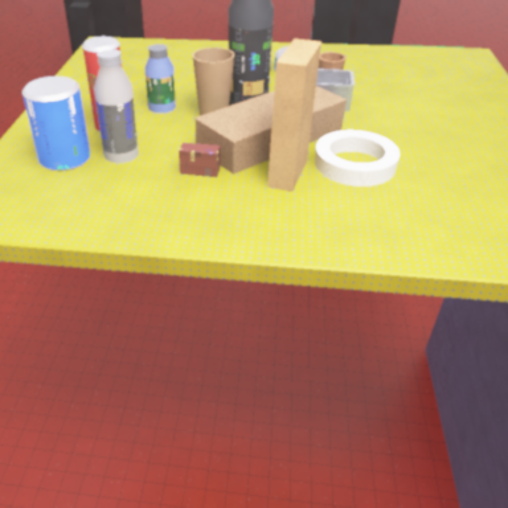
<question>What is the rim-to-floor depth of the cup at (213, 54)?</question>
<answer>Roughly 9 cm.</answer>
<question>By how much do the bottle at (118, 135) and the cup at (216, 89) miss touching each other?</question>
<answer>Roughly 13 cm.</answer>
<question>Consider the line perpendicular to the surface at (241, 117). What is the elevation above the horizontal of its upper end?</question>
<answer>Roughly 90°.</answer>
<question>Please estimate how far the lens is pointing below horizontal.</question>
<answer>Roughly 40°.</answer>
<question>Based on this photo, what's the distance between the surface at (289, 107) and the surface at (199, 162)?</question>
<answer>Roughly 15 cm.</answer>
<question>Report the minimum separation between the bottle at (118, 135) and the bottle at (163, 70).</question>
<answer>Roughly 12 cm.</answer>
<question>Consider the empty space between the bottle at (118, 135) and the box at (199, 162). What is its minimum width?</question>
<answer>Roughly 7 cm.</answer>
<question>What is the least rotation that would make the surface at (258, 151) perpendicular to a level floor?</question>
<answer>Roughly 0°.</answer>
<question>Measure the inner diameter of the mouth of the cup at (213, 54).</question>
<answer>Roughly 6 cm.</answer>
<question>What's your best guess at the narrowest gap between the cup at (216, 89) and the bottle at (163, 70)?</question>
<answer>Roughly 4 cm.</answer>
